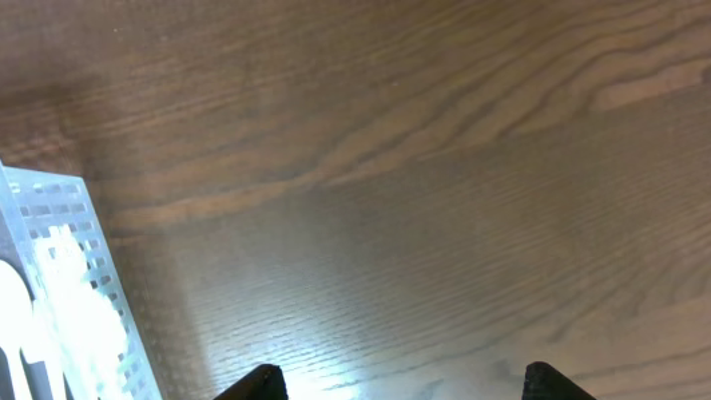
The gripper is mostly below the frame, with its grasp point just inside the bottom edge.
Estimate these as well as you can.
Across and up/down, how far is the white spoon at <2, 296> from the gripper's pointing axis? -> 29.4 centimetres left, 10.0 centimetres down
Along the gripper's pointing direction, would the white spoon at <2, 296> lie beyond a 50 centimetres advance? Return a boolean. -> false
